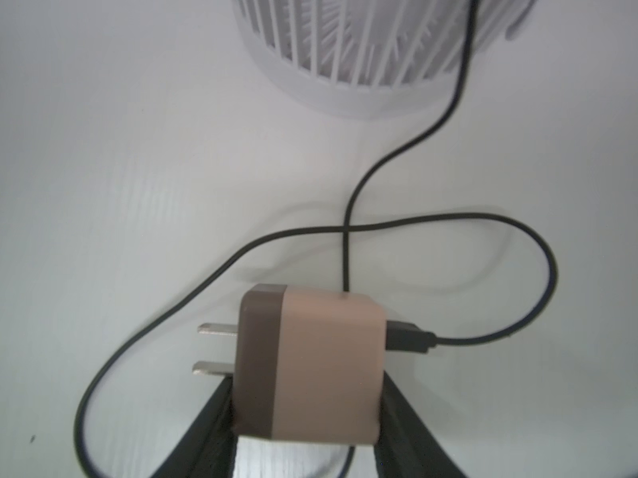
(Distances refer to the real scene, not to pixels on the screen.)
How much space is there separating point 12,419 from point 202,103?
0.496 ft

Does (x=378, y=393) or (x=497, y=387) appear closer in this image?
(x=378, y=393)

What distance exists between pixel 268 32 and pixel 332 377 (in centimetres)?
13.2

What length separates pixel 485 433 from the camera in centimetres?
11.7

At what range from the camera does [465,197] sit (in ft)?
0.421

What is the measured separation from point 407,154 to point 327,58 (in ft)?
0.189

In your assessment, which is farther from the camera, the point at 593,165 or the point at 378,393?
the point at 593,165

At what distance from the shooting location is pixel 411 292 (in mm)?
122

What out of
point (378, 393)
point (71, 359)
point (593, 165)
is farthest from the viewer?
point (593, 165)

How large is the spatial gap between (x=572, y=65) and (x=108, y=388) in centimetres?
25.8

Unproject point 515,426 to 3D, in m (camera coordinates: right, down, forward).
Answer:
(0.081, 0.073, 0.118)

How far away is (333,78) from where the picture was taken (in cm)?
12.6

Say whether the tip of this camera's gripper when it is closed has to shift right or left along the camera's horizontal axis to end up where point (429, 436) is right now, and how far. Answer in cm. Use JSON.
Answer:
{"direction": "right", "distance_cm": 3.0}

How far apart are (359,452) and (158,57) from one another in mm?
192

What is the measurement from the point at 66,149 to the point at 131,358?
0.316 feet

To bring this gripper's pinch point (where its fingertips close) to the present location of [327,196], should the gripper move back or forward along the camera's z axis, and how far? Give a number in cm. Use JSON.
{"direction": "forward", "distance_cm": 2.8}

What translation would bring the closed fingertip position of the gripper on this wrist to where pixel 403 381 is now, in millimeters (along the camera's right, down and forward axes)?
(41, 7, 21)

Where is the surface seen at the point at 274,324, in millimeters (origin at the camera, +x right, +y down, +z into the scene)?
(-12, 22, 74)

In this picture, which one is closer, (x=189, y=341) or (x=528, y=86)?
(x=189, y=341)

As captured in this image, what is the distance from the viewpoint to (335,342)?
2.91 inches

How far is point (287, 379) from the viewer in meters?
0.072

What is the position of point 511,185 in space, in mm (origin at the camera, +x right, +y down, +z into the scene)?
(89, -24, 131)

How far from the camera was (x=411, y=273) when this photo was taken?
123mm

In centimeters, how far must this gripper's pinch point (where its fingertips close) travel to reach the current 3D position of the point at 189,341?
5.4

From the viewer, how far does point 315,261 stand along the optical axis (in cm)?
12.0

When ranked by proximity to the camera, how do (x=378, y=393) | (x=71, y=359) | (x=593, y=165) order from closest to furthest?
(x=378, y=393) < (x=71, y=359) < (x=593, y=165)

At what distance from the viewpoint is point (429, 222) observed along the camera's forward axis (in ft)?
0.413
